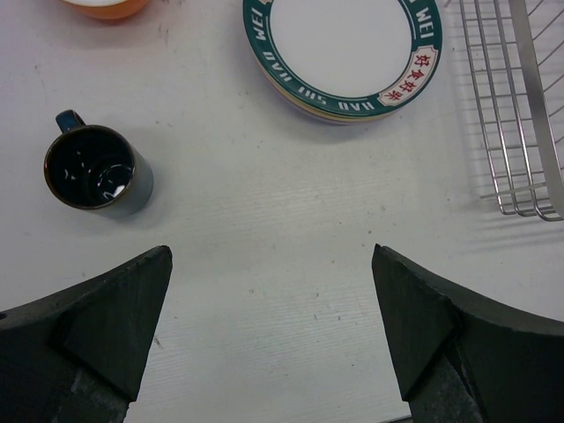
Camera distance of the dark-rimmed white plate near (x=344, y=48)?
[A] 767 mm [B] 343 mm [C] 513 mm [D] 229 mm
[B] 343 mm
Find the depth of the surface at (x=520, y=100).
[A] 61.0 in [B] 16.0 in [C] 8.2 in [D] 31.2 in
[B] 16.0 in
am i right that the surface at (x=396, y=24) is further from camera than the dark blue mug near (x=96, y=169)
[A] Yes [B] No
[A] Yes
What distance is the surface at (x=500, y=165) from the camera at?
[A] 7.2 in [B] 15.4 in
[B] 15.4 in
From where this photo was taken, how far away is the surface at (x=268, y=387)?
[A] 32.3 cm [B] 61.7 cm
[A] 32.3 cm
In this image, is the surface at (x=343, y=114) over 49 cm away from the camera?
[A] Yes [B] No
[B] No
